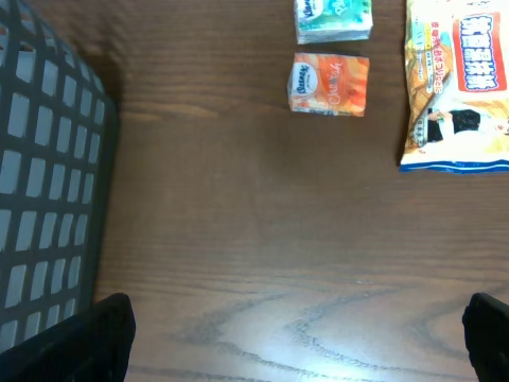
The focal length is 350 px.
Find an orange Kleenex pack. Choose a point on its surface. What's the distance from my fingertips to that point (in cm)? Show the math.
Where the fingertips would meet: at (292, 313), depth ≈ 9.5 cm
Orange Kleenex pack: at (329, 75), depth ≈ 32.6 cm
Forward = object depth − fingertip depth = 32.6 − 9.5 = 23.1 cm
Right of the fingertips ≈ 3.3 cm
Down from the fingertips ≈ -14.3 cm
Straight-line distance = √(forward² + right² + down²) = √(23.1² + 3.3² + (-14.3)²) = 27.4 cm
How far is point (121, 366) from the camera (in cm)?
9.1
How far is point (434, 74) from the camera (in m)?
0.316
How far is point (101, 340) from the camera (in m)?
0.083
